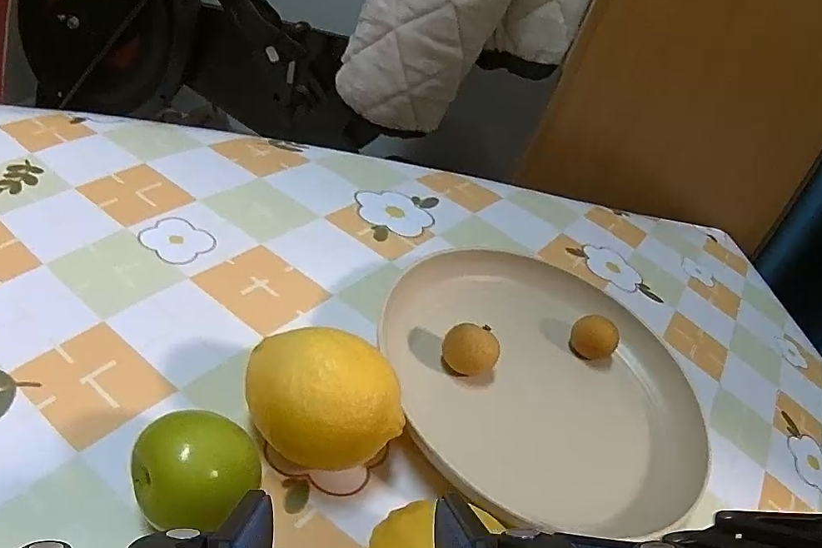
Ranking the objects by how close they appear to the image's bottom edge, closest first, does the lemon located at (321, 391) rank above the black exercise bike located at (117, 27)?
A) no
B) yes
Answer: B)
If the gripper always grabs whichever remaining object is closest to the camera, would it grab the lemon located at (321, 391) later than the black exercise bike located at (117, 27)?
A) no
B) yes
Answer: A)
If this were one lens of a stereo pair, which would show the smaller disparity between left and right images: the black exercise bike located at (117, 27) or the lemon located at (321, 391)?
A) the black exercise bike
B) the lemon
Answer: A)
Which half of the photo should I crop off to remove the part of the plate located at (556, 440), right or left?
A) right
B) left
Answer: A)
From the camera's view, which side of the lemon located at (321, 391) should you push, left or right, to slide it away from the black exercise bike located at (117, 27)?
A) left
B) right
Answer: A)
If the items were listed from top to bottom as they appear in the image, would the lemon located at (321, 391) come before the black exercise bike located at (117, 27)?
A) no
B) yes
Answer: A)
